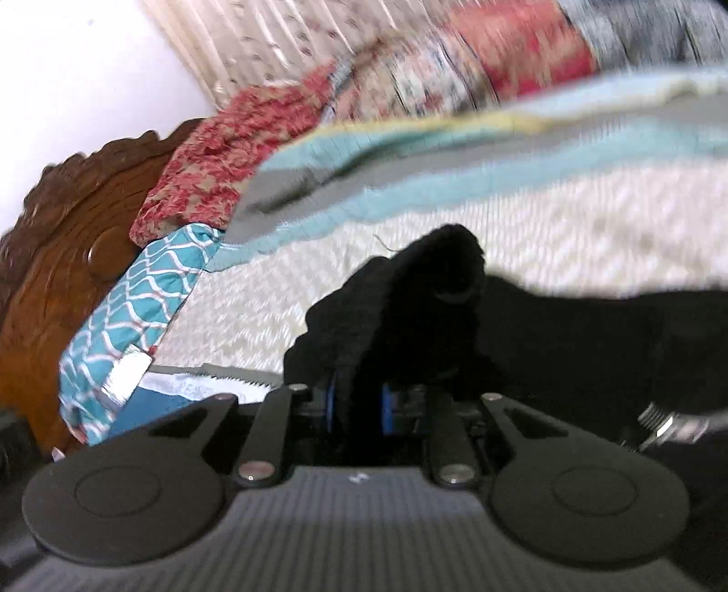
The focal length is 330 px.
Calculate the distance from the surface at 552,47 to the surface at 226,251. [inches]
Around 35 inches
Distance of the surface at 198,156 relative to the surface at 379,186, in inches?
Around 33 inches
does the surface at 304,113 sit further than 58 inches away from the lens
Write 1 for yes and 0 for no.
0
which is nearer, the surface at 552,47 or the surface at 159,290
The surface at 552,47
Distance from the surface at 304,113 to the surface at 218,125, in inches?
Around 15 inches
Judge whether the surface at 226,251 lies more than 20 inches away from the camera. Write 1 for yes and 0 for no.
1
